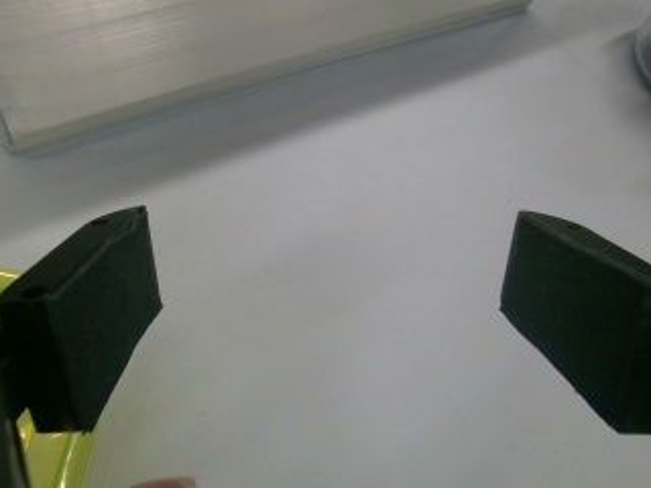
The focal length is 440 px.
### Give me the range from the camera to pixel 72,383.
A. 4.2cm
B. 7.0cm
B

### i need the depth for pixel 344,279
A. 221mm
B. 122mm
A

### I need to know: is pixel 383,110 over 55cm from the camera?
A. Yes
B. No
B

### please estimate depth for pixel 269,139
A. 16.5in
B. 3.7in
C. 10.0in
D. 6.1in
C

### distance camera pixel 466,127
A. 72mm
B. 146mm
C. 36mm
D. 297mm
D

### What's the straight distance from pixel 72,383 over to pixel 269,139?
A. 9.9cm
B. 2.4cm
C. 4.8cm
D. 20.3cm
D

